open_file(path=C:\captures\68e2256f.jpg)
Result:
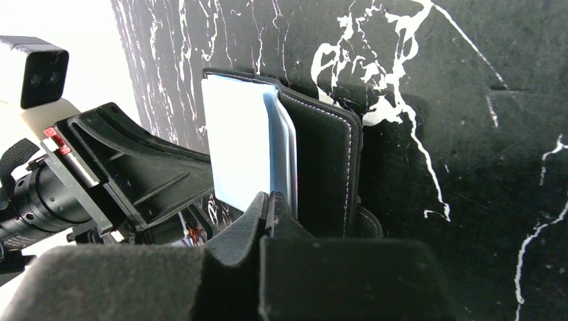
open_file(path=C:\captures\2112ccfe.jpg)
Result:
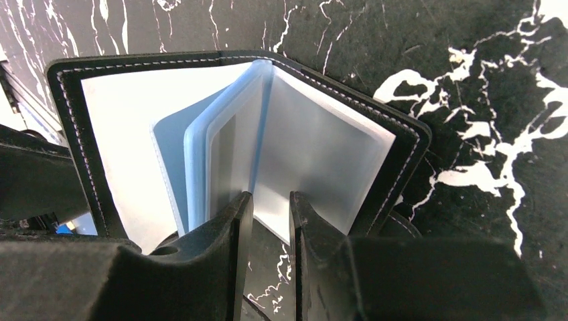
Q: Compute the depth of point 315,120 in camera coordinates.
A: Around 12.3 cm
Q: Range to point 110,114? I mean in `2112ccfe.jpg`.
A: Around 10.7 cm
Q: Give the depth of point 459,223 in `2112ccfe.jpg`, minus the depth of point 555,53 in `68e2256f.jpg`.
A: 3.7 cm
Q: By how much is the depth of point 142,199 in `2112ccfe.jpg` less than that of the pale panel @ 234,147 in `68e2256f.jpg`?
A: 6.1 cm
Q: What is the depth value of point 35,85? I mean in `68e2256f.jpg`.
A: Around 20.2 cm
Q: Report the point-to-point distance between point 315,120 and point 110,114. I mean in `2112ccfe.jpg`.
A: Around 7.9 cm
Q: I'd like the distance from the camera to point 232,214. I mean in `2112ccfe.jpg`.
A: Around 10.9 cm
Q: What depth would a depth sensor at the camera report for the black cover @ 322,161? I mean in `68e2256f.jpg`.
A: Around 14.3 cm
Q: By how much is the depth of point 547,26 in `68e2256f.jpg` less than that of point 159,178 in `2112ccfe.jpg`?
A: 5.4 cm
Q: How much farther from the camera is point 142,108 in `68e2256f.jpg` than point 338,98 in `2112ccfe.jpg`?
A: 44.9 cm
